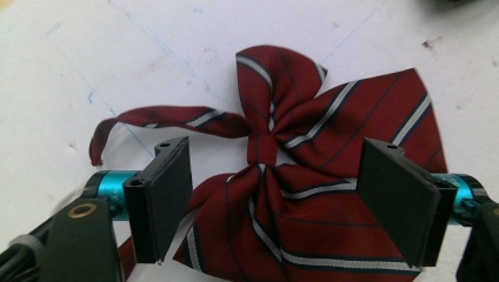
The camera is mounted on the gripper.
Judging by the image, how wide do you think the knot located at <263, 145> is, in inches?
0.6 in
